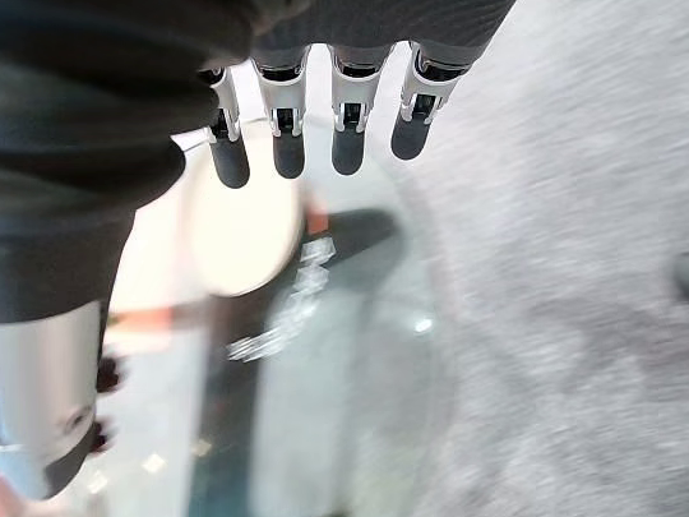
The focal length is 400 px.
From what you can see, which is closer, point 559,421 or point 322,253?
point 322,253

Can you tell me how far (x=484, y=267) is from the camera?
2.239 feet

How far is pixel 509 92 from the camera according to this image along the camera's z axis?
2.223ft

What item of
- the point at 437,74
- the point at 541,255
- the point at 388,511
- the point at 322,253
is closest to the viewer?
the point at 437,74

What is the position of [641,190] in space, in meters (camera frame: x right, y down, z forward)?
(0.394, -0.090, 0.568)

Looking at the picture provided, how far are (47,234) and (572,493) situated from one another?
73.0 centimetres

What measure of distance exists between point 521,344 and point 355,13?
25.09 inches

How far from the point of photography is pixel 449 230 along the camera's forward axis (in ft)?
2.374

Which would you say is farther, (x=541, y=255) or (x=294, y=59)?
(x=541, y=255)

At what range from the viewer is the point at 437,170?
29.39 inches

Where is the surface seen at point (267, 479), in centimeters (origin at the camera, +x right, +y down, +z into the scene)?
(-11.6, 33.2, 59.5)

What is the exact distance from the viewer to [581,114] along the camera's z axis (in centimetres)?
61.8

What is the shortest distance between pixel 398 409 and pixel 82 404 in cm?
74.2

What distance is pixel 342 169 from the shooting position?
0.642 feet

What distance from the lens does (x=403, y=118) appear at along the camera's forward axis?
168 mm

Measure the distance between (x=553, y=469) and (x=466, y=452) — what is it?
12.4cm

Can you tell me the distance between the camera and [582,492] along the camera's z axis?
582mm

